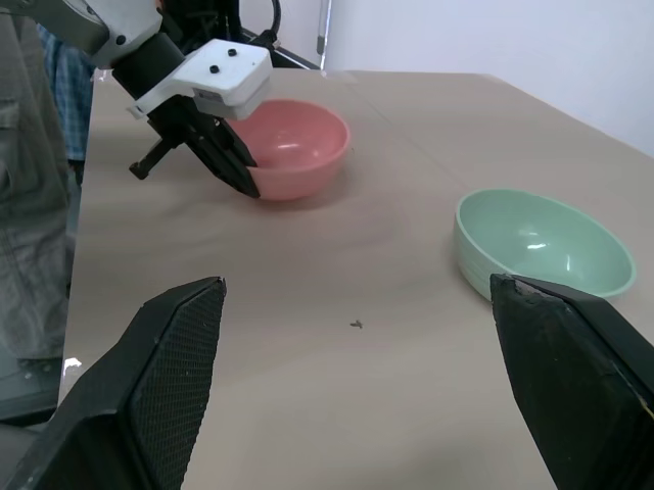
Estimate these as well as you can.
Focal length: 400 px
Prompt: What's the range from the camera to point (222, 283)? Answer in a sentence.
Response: The camera sees point (222, 283) at a depth of 0.099 m.

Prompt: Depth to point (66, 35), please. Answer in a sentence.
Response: The distance between the lens and point (66, 35) is 0.257 m.

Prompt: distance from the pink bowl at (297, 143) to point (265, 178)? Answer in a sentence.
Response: The distance from the pink bowl at (297, 143) to point (265, 178) is 0.108 m.

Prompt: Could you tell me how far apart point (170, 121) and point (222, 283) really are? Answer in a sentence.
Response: Taking depth into account, point (170, 121) and point (222, 283) are 0.251 m apart.

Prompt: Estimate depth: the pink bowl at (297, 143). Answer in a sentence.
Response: In this image, the depth of the pink bowl at (297, 143) is roughly 0.435 m.

